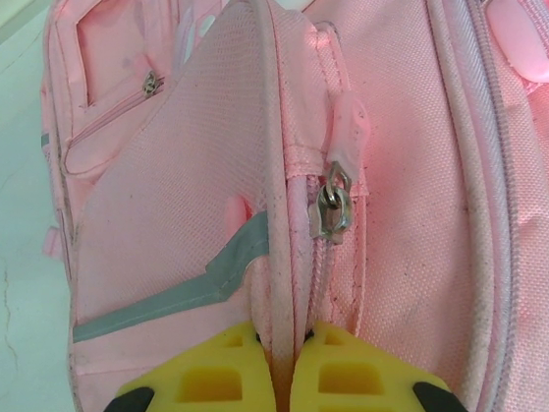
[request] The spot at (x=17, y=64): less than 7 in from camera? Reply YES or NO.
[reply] NO
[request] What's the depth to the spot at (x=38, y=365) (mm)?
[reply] Depth: 350 mm.
